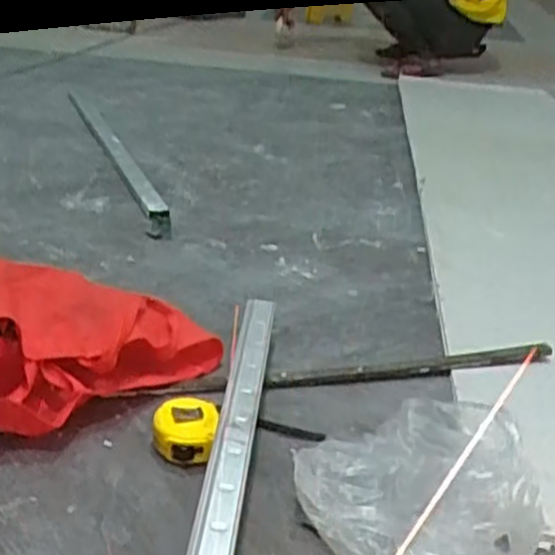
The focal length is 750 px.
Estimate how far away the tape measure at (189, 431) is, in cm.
82.6
